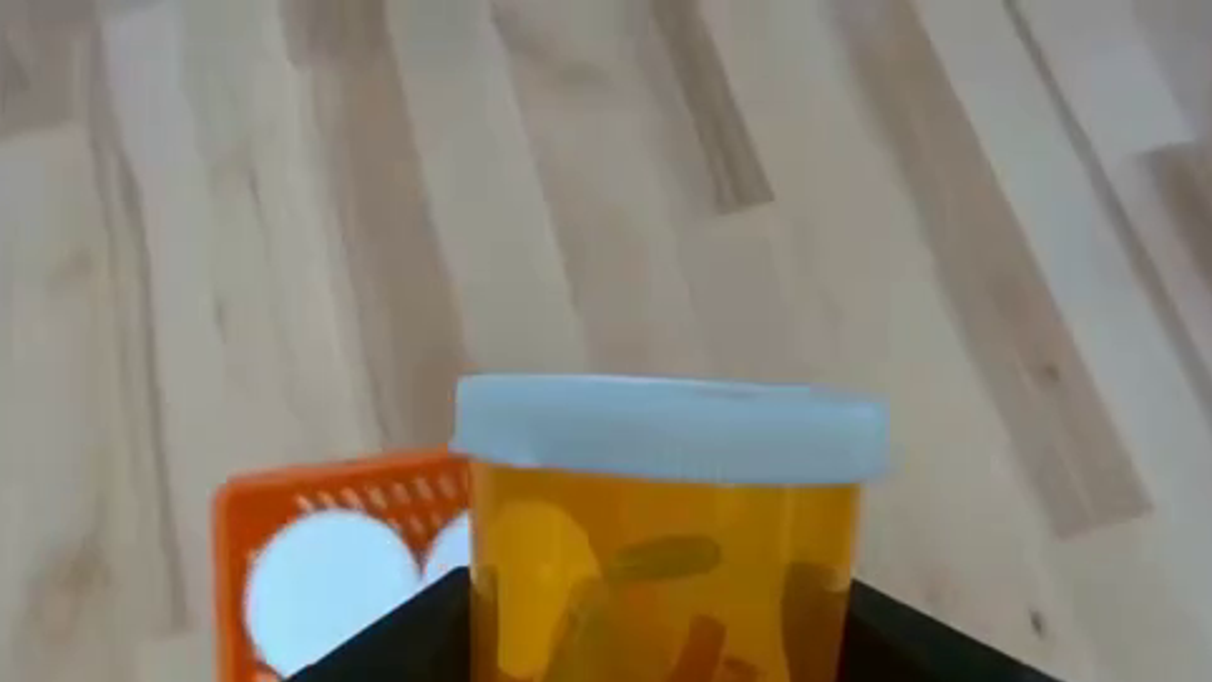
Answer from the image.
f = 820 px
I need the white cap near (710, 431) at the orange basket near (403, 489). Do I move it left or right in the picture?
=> left
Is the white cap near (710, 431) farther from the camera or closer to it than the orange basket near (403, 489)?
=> closer
